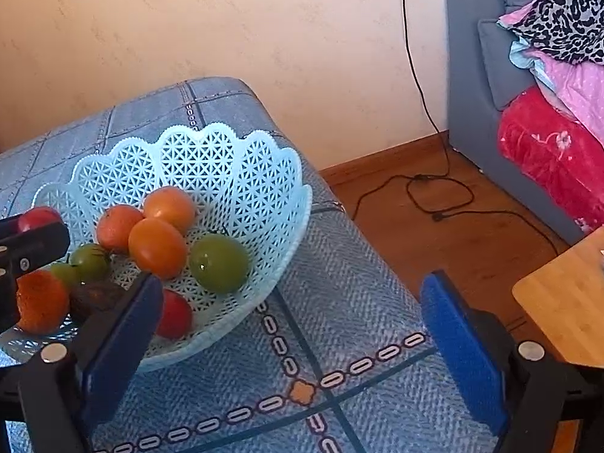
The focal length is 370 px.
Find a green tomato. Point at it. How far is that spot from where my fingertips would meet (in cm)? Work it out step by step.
Where the fingertips would meet: pixel (291, 280), depth: about 12.9 cm
Green tomato: pixel (217, 260), depth: about 20.3 cm
Forward = object depth - fingertip depth = 20.3 - 12.9 = 7.4 cm
Right of the fingertips: about -4.1 cm
Down from the fingertips: about 1.0 cm
Straight-line distance = sqrt(forward^2 + right^2 + down^2) = sqrt(7.4^2 + (-4.1)^2 + 1.0^2) = 8.5 cm
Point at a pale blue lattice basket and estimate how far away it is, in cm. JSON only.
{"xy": [248, 188], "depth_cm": 26.4}
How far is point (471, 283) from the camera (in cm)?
101.2
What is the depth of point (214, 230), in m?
0.266
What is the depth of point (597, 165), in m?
0.807
